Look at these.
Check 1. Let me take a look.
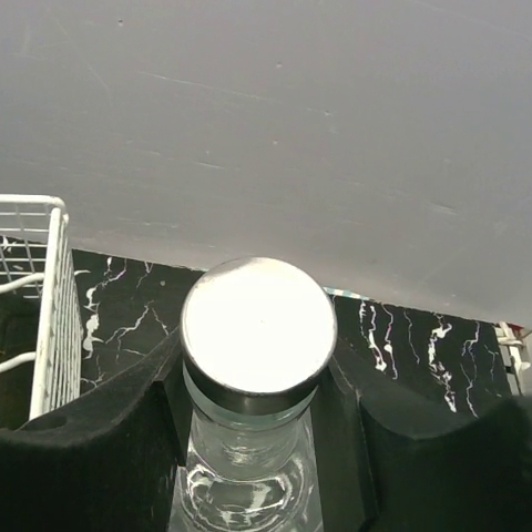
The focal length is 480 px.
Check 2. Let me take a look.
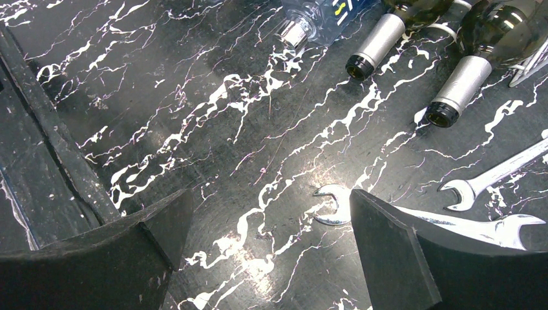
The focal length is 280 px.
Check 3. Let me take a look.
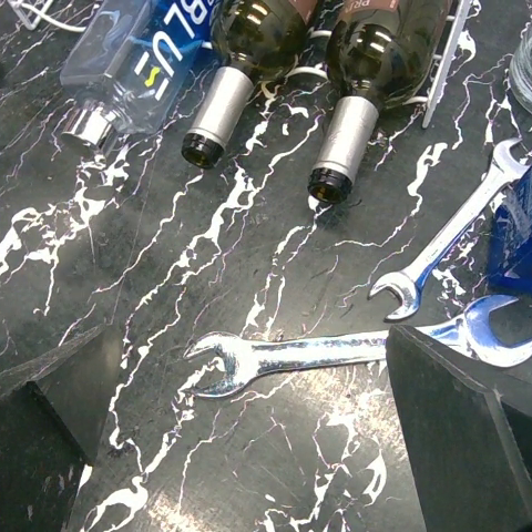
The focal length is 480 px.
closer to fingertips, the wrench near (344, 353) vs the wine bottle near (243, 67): the wrench
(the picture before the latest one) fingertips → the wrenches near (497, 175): 27.0cm
